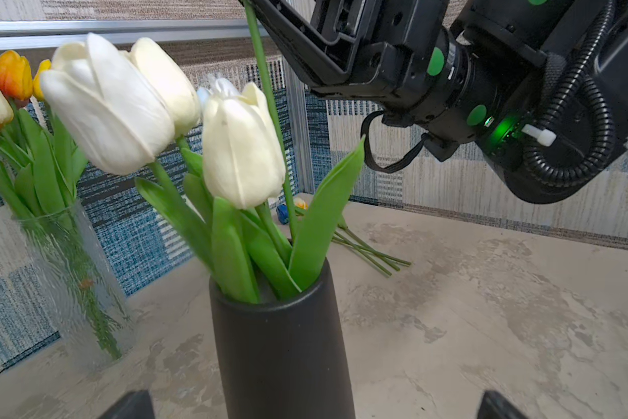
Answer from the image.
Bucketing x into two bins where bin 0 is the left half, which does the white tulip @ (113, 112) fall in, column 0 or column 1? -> column 0
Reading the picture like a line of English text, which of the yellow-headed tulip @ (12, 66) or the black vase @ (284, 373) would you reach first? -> the yellow-headed tulip
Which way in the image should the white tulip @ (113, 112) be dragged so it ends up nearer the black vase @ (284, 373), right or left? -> right
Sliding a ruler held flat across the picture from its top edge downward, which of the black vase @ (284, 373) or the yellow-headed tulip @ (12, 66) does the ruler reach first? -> the yellow-headed tulip
